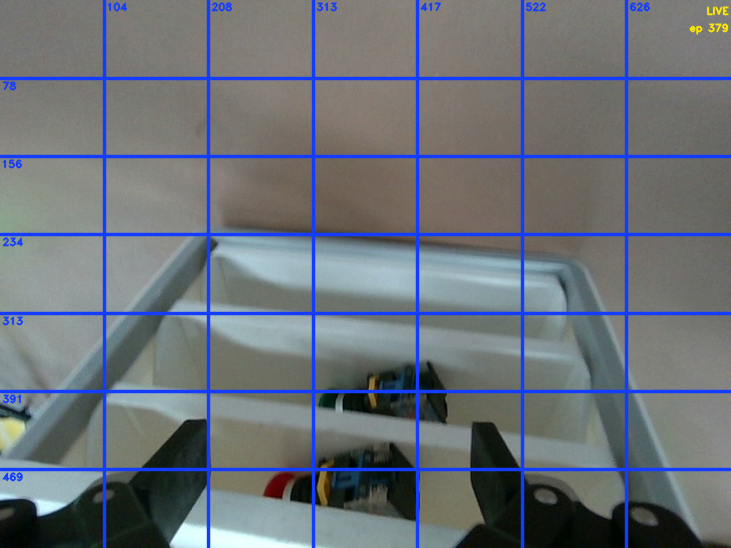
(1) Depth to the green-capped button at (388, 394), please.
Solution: 26.8 centimetres
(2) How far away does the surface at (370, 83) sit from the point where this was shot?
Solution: 26.2 centimetres
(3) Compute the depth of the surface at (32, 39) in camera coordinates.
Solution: 28.2 centimetres
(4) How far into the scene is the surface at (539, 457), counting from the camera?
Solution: 20.1 centimetres
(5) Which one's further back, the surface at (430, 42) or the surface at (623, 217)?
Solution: the surface at (623, 217)
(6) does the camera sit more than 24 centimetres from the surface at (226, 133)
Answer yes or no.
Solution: yes
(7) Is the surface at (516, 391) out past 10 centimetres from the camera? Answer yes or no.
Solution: yes
